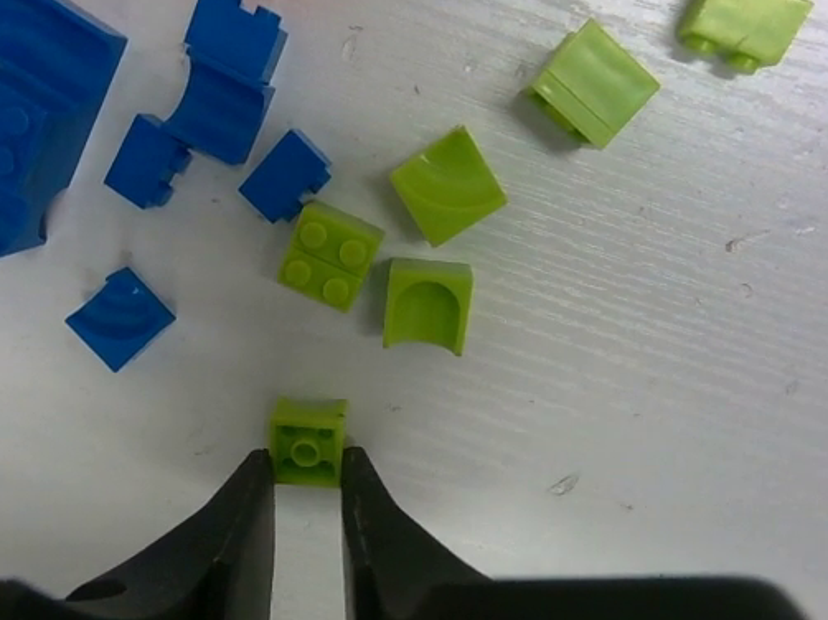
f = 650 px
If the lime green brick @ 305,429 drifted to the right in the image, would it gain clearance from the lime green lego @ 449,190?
no
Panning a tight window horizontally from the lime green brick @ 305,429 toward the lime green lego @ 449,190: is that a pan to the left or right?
right
